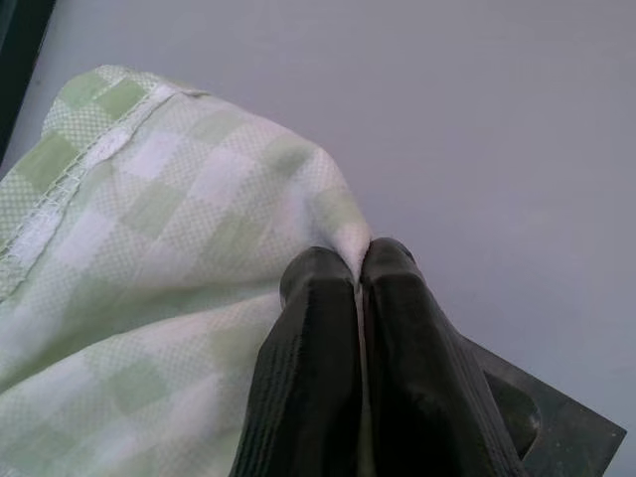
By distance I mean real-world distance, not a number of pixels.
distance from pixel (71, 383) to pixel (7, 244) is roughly 3.6 cm
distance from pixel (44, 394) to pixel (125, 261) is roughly 3.4 cm
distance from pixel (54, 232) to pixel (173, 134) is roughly 3.6 cm
